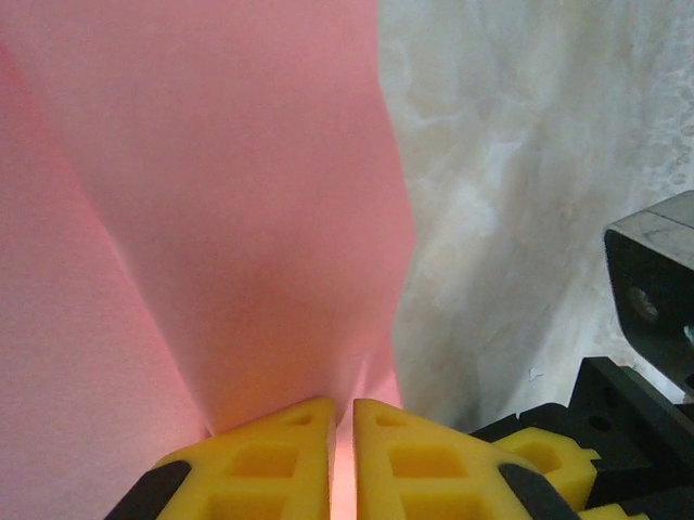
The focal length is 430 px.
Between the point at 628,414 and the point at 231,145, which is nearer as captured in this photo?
the point at 231,145

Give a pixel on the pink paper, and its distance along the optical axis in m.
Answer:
(218, 217), 0.071 m

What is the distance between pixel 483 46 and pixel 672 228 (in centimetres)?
6.6

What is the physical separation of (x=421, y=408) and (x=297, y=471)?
0.233ft

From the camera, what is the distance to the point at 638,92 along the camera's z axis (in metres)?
0.217

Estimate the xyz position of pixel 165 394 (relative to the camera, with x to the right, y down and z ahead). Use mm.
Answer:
(-29, 22, 70)

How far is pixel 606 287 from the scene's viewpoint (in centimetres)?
24.0

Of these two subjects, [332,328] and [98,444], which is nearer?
[98,444]

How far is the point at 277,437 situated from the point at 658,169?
0.315 meters

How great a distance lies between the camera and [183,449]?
0.068 m

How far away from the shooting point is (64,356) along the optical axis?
2.30 inches

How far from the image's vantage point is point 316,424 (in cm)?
7.7

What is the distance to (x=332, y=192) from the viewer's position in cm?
8.7

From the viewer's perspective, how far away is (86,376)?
0.061 m

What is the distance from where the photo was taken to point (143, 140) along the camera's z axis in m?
0.060

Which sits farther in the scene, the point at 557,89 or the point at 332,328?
the point at 557,89

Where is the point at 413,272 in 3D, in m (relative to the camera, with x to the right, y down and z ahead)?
(0.019, 0.002, 0.110)
